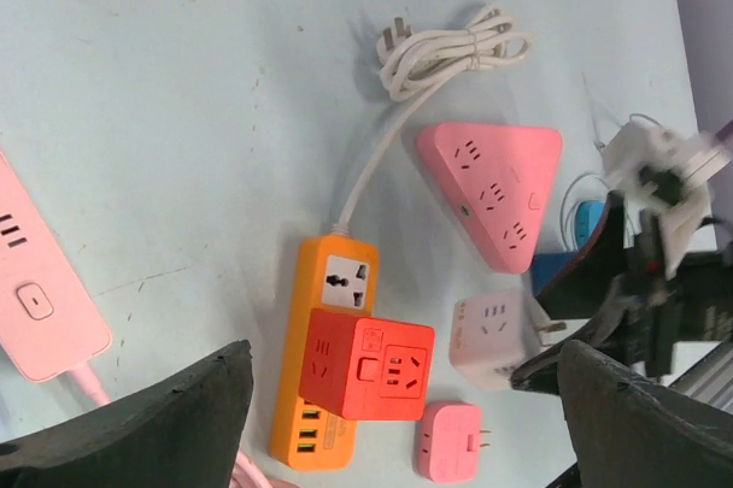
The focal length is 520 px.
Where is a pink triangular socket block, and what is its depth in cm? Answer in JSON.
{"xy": [493, 163], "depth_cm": 43.8}
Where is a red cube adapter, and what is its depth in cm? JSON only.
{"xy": [365, 369], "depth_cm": 29.7}
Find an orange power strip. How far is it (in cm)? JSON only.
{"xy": [336, 265], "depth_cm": 35.5}
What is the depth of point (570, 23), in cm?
56.1
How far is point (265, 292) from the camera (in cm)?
35.8
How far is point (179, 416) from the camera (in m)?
0.101
